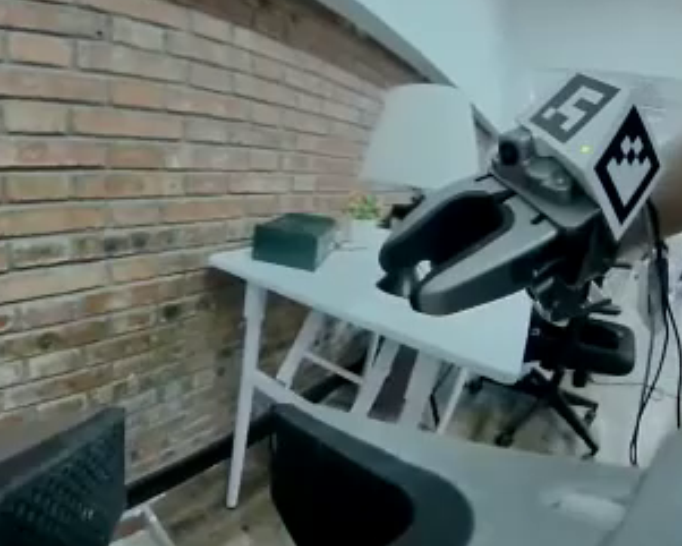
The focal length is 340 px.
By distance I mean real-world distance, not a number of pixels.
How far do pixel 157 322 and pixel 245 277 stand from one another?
247 mm

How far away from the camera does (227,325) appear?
0.904 m

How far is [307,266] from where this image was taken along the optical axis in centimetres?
73.3

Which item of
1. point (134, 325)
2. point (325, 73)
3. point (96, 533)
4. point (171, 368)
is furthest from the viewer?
point (325, 73)

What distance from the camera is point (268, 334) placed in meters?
1.077

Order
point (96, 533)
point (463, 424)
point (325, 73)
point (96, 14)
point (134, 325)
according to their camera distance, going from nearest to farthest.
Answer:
1. point (96, 533)
2. point (96, 14)
3. point (134, 325)
4. point (325, 73)
5. point (463, 424)

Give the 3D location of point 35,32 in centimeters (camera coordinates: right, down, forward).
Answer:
(-44.8, -39.1, 31.7)

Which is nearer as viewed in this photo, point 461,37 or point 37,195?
point 37,195

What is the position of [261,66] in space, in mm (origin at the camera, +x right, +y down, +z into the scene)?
(-165, -513, 760)

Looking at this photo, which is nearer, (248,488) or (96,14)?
(96,14)

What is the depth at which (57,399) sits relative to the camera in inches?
20.77

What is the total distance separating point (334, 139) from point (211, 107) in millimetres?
507

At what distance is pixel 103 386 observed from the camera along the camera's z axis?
0.617 meters

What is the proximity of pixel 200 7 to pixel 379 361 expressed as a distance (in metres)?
0.810

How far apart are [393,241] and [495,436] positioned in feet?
5.266

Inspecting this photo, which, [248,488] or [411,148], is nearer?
[411,148]

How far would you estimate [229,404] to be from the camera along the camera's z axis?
3.362 feet

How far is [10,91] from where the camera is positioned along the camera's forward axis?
1.036ft

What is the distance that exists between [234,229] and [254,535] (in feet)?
2.829

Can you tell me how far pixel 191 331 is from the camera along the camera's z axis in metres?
0.795

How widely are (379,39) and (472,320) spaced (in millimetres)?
1009

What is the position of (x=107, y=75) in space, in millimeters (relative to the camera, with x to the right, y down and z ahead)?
(-386, -356, 449)

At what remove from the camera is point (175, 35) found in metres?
0.540
